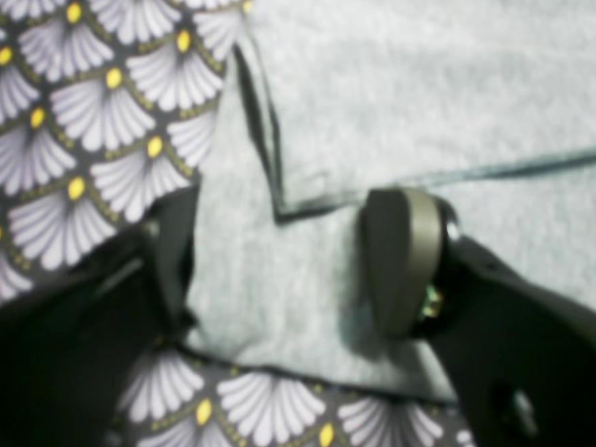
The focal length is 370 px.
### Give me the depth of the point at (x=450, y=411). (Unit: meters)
About 0.113 m.

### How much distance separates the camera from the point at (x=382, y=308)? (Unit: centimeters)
About 9.5 cm.

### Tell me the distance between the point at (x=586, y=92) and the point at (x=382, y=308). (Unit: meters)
My estimate is 0.119 m.

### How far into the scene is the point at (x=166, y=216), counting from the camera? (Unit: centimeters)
The point at (x=166, y=216) sits about 8.8 cm away.

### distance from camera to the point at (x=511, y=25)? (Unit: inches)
Looks like 5.6 in.

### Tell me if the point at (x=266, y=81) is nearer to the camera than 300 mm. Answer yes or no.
Yes

